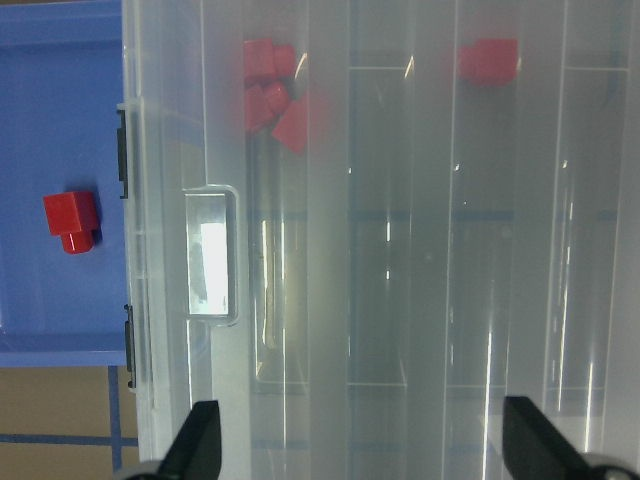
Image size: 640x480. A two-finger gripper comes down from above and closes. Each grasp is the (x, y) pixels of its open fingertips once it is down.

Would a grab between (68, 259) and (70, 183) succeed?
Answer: Yes

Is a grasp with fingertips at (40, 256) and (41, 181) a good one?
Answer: No

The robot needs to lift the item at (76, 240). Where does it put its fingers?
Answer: [[45, 244], [113, 192]]

